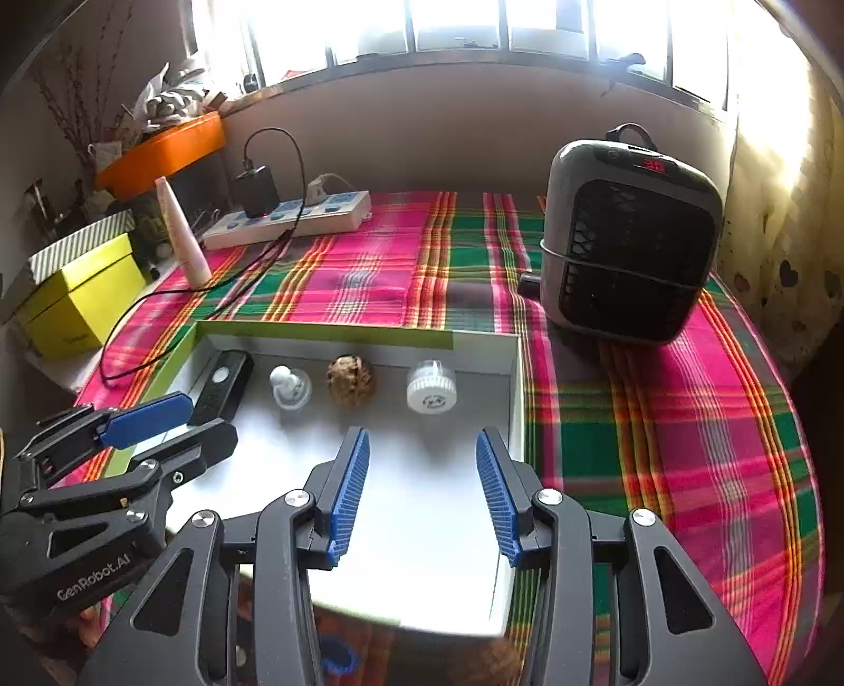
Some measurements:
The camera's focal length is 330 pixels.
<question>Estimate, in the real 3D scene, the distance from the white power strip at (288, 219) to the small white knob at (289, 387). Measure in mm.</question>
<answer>~268 mm</answer>
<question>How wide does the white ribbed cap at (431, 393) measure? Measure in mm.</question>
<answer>~26 mm</answer>
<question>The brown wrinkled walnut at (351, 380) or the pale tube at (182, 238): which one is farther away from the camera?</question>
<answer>the pale tube</answer>
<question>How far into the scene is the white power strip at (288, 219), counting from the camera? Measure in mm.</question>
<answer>~355 mm</answer>
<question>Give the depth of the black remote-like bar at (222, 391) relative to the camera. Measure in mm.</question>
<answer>~180 mm</answer>
